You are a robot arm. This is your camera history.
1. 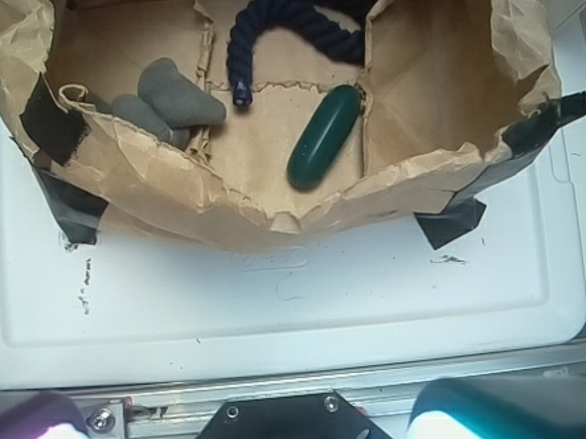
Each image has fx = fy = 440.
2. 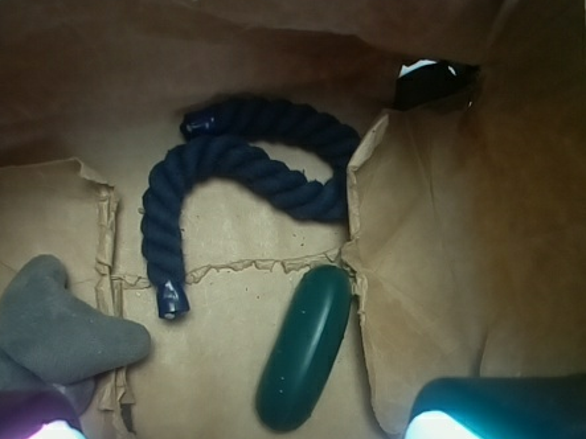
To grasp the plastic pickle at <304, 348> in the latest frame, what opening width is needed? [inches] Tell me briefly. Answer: About 1 in.
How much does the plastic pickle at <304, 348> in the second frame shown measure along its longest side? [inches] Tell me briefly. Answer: Somewhere around 3 in.
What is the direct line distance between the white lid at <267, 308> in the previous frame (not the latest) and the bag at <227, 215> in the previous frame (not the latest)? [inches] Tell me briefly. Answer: Just about 5 in.
